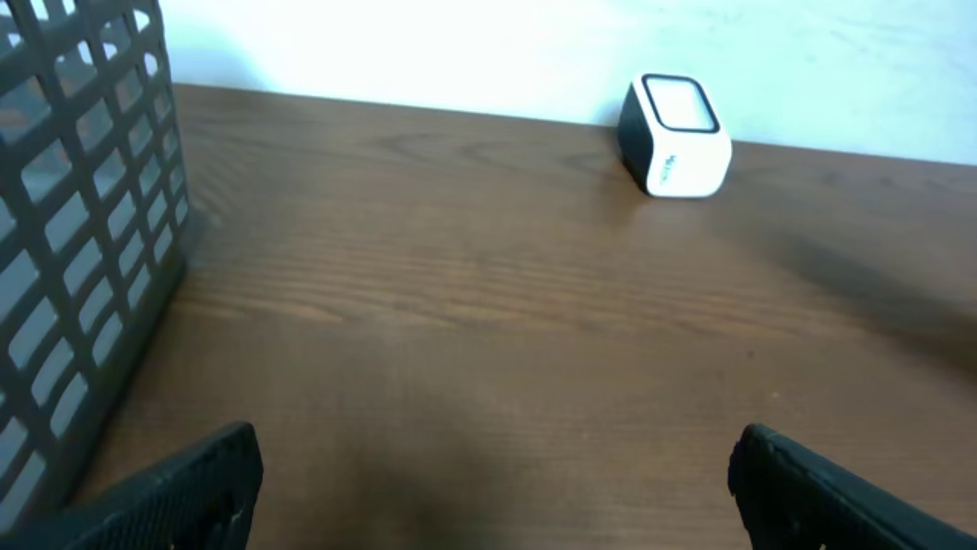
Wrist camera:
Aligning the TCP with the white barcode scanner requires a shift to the right.
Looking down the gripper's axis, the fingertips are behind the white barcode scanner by 16 inches.
